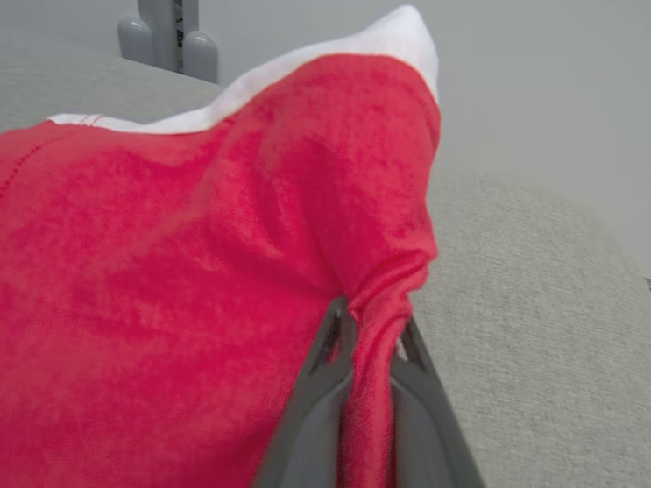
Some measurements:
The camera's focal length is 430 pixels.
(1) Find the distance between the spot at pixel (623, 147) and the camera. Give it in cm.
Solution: Around 53.1cm.
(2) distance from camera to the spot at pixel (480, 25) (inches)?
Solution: Around 17.9in.
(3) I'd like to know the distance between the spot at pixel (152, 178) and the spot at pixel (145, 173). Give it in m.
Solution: Around 0.003m.
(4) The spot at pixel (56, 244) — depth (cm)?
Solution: Around 14.7cm.
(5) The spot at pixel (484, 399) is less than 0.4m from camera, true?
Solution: Yes.
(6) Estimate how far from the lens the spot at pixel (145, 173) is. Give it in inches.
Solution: Around 6.1in.
